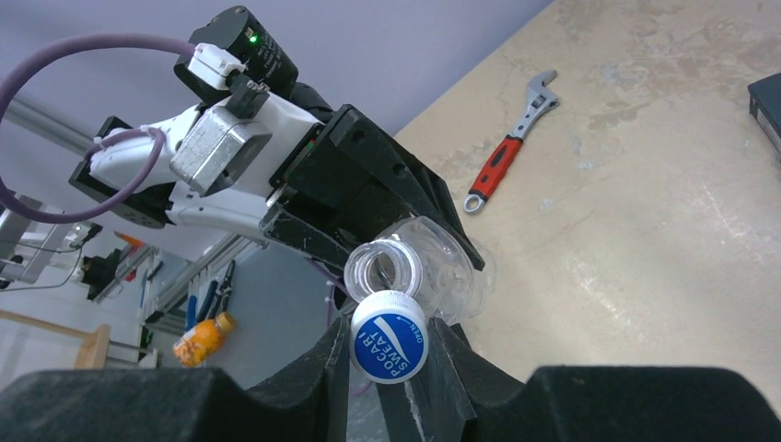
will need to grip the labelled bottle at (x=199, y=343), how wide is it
6 cm
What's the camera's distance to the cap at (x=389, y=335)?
13 cm
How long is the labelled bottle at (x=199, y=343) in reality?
13 cm
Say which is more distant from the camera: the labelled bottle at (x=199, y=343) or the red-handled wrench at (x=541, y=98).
the labelled bottle
